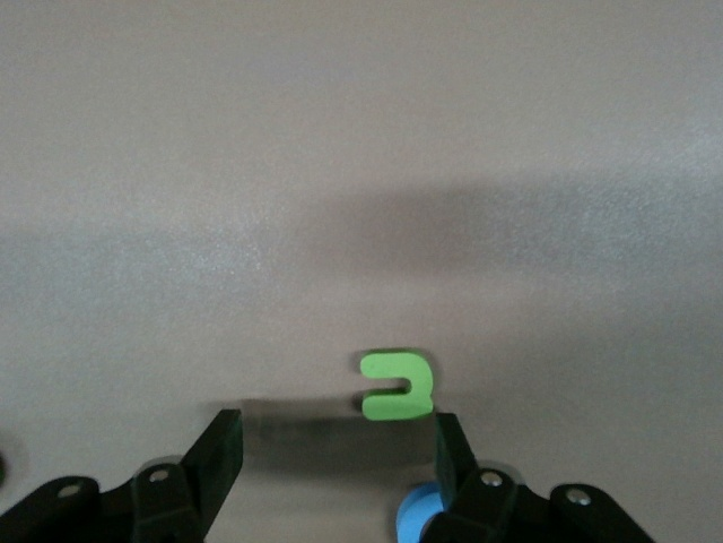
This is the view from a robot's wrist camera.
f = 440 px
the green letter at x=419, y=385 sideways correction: 2.9 centimeters right
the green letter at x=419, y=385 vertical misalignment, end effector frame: 2.7 centimeters up
